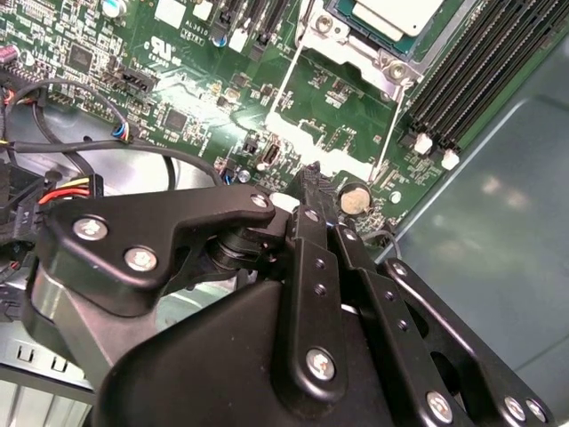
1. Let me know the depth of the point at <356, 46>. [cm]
~17.9 cm
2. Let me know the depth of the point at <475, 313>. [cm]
~23.6 cm
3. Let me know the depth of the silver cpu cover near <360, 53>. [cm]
~18.2 cm
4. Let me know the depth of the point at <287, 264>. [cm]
~9.9 cm
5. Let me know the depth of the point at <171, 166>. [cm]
~22.9 cm
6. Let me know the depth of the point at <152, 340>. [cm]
~6.2 cm
